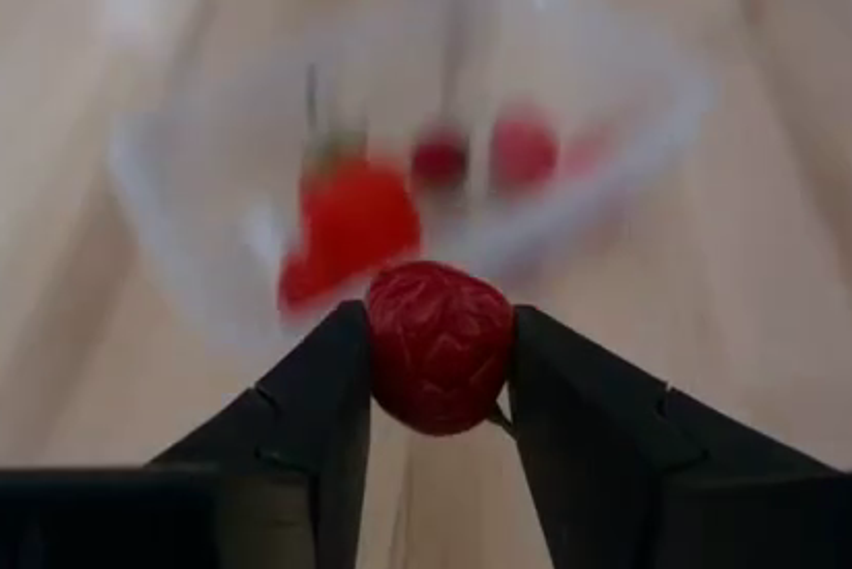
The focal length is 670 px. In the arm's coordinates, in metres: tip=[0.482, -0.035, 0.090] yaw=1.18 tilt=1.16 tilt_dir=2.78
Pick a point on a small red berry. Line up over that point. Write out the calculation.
Small red berry: at (437, 340)
Going straight down, the gripper lands at: (436, 342)
Error right in the image ≈ 0.000 m
Error up in the image ≈ -0.009 m
Image right, in the arm's axes = (cos(yaw), sin(yaw)) = (cos(1.18), sin(1.18)) = (0.381, 0.925)
Image up, in the arm's axes = (-sin(yaw), cos(yaw)) = (-0.925, 0.381)
Move = error right · image right + error up · image up = 0.000 · (0.381, 0.925) + (-0.009) · (-0.925, 0.381) = (0.008, -0.003) m
Target = tip + move = (0.482, -0.035) + (0.008, -0.003) = (0.490, -0.038) m
Distance to move = √(0.008² + (-0.003)²) = 0.009 m
Lined up before the move (within 0.02 m)? 0.009 < 0.02, so yes
